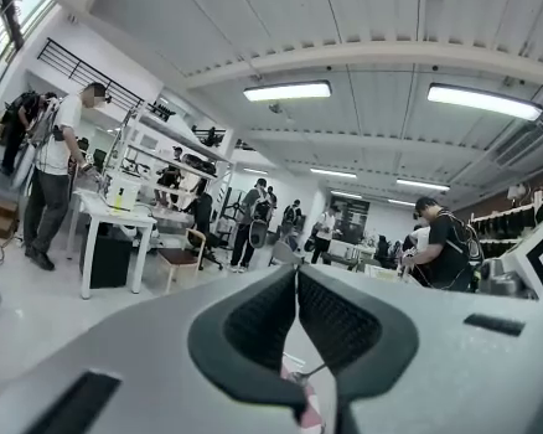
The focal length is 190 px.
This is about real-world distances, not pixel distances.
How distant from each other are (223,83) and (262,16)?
156.4cm

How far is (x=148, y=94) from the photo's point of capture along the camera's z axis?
6009mm

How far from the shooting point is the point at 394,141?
2666 millimetres

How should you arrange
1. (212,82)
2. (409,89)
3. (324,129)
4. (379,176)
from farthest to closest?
(379,176), (324,129), (212,82), (409,89)

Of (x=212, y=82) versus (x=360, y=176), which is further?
(x=360, y=176)

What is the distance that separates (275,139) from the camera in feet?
13.068

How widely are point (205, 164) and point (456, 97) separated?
141.05 inches

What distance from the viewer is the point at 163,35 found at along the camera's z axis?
1.604 metres

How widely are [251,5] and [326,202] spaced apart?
4.612 m

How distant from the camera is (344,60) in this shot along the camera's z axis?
126.8 centimetres

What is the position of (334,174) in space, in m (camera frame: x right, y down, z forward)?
(1.560, -1.042, 4.395)

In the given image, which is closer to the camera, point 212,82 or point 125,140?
point 125,140

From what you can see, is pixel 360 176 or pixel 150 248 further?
pixel 360 176

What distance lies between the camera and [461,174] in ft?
8.529

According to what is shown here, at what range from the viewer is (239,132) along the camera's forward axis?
4.065 metres

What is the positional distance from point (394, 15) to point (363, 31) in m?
0.327

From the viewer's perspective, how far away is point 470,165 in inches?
89.15

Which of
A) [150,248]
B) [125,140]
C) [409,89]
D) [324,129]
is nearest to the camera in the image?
[409,89]

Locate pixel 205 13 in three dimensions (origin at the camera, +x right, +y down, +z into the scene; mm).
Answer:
(-795, -2048, 1204)

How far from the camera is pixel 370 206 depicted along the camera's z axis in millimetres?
5020

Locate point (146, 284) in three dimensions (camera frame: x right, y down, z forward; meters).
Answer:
(-1.338, 0.769, 1.881)

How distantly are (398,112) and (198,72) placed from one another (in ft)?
10.327

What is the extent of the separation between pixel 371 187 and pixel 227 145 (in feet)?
12.529
